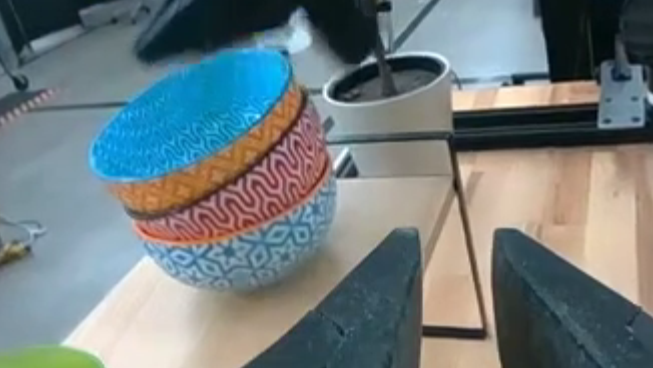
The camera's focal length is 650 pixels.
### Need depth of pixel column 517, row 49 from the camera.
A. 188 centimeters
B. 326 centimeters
B

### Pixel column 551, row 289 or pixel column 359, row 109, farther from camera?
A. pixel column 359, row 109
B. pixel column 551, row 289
A

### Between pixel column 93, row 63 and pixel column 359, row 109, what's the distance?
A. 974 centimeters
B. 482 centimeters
B

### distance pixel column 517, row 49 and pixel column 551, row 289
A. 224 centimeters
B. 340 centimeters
B

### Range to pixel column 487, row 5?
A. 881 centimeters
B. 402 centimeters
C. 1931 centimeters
B

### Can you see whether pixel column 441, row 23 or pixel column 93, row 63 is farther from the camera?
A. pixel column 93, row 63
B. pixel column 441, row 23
A

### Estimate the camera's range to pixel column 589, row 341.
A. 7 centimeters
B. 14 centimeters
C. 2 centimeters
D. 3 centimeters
A

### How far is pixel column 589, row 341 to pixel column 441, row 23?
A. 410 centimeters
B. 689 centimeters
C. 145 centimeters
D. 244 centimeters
A

